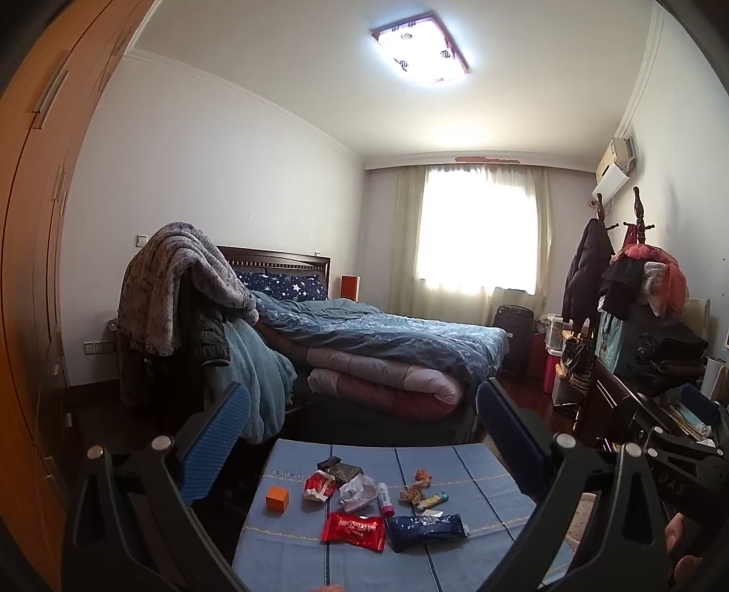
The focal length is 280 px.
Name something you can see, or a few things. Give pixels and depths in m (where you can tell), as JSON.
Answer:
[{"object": "wardrobe", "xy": [32, 273]}, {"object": "black wrapper", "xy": [340, 469], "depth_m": 0.519}, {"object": "red wrapper", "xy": [353, 531], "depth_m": 0.356}, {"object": "pink-capped tube", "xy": [385, 499], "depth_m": 0.439}, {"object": "orange cube", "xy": [277, 499], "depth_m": 0.388}, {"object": "small candy wrapper", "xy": [433, 501], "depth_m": 0.441}]

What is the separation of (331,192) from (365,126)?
917mm

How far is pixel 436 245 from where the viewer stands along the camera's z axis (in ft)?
10.932

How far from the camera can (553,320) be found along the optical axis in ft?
7.009

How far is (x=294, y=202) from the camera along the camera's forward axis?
2731 mm

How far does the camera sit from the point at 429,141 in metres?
2.902

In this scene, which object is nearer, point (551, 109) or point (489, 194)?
point (551, 109)

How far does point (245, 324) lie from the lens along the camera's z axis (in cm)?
87.9

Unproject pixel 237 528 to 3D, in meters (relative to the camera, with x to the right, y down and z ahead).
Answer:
(-0.458, 0.806, 0.678)

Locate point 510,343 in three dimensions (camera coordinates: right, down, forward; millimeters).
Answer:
(1502, 423, 2611)

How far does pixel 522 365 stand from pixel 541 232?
1522 mm

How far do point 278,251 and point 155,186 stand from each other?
1.378m

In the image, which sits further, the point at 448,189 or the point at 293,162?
the point at 448,189

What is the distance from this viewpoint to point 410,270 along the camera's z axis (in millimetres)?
3513

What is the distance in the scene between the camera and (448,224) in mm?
3242

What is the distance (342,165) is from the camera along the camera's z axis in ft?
10.949

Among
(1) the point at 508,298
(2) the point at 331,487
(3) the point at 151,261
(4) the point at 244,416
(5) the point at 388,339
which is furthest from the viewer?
(1) the point at 508,298

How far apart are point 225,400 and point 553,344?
108.27 inches
